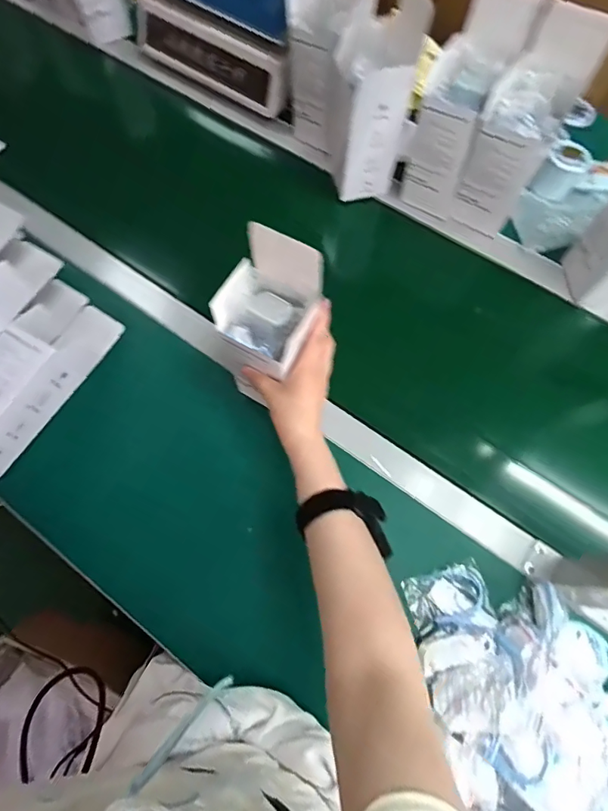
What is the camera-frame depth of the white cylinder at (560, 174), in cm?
65.2
